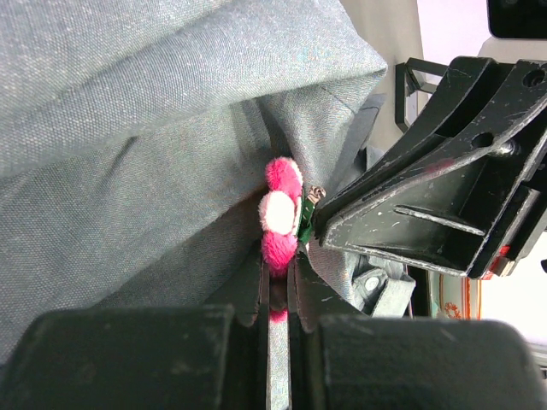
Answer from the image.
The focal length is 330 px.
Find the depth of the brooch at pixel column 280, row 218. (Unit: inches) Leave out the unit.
4.6
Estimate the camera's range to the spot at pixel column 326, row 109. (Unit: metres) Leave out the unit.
0.141
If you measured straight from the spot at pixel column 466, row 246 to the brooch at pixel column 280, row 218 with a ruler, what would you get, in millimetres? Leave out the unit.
103
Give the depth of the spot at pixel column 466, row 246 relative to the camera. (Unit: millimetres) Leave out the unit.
162
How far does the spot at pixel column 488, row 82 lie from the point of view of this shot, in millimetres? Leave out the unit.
161
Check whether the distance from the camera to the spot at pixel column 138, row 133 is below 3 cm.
no
